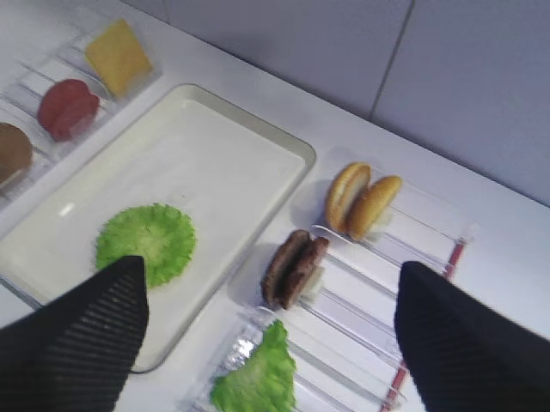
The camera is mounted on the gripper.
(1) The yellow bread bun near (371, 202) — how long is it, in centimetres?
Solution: approx. 9.1 cm
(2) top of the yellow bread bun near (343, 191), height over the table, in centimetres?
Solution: approx. 8.2 cm
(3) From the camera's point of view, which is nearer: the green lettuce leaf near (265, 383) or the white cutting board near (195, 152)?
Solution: the green lettuce leaf
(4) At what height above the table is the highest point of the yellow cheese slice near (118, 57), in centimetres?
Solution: approx. 8.2 cm
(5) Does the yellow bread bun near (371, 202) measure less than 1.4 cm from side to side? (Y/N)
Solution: N
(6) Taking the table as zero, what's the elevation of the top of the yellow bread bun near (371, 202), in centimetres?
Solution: approx. 7.4 cm
